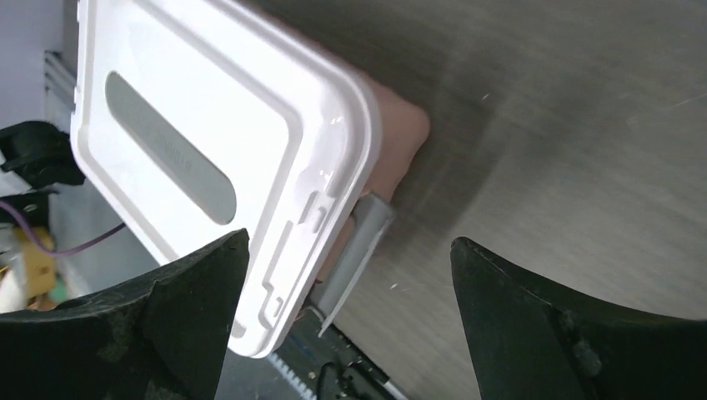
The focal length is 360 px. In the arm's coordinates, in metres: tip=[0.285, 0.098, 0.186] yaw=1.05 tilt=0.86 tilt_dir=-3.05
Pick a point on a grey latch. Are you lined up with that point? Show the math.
Grey latch: at (374, 212)
Where the gripper would land if lowered straight down: (471, 183)
Gap right in the picture ≈ -0.024 m
Gap up in the picture ≈ -0.003 m
Picture right, in the arm's axes = (cos(yaw), sin(yaw)) = (cos(1.05), sin(1.05)) = (0.498, 0.867)
Picture up, in the arm's axes = (-sin(yaw), cos(yaw)) = (-0.867, 0.498)
Move = gap right × picture right + gap up × picture up = -0.024 × (0.498, 0.867) + (-0.003) × (-0.867, 0.498) = (-0.009, -0.022) m
Goal = tip + move = (0.285, 0.098) + (-0.009, -0.022) = (0.276, 0.076) m
Distance to move = √((-0.009)² + (-0.022)²) = 0.024 m
Lined up (within 0.02 m)? 0.024 ≥ 0.02, so no
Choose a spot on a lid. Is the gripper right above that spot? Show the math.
Lid: at (227, 124)
Where the gripper would land if lowered straight down: (471, 183)
Gap right in the picture ≈ -0.100 m
Gap up in the picture ≈ 0.048 m
Picture right, in the arm's axes = (cos(yaw), sin(yaw)) = (cos(1.05), sin(1.05)) = (0.498, 0.867)
Picture up, in the arm's axes = (-sin(yaw), cos(yaw)) = (-0.867, 0.498)
Move = gap right × picture right + gap up × picture up = -0.100 × (0.498, 0.867) + 0.048 × (-0.867, 0.498) = (-0.091, -0.063) m
Goal = tip + move = (0.285, 0.098) + (-0.091, -0.063) = (0.194, 0.035) m
Distance to move = √((-0.091)² + (-0.063)²) = 0.111 m
Lined up (within 0.02 m)? 0.111 ≥ 0.02, so no
